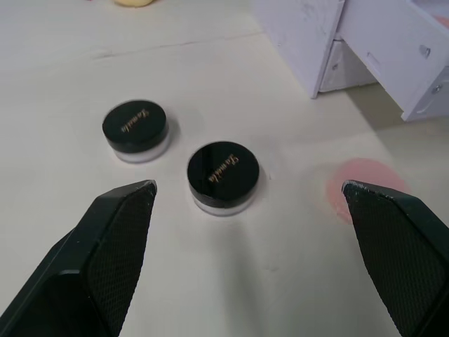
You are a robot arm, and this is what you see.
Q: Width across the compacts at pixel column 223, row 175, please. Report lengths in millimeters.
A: 54 mm
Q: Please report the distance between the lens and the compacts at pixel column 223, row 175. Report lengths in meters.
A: 0.209 m
